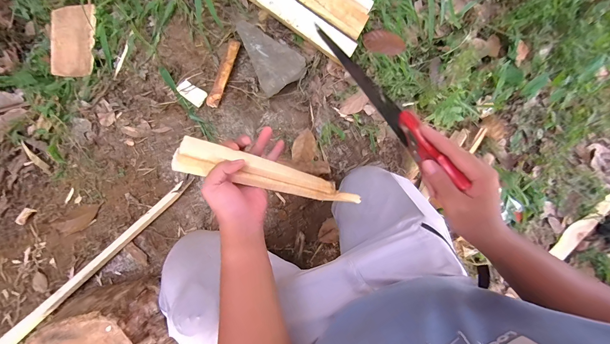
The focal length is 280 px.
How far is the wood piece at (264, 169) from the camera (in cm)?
43.5
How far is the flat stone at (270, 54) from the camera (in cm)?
65.5
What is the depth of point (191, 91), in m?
0.684
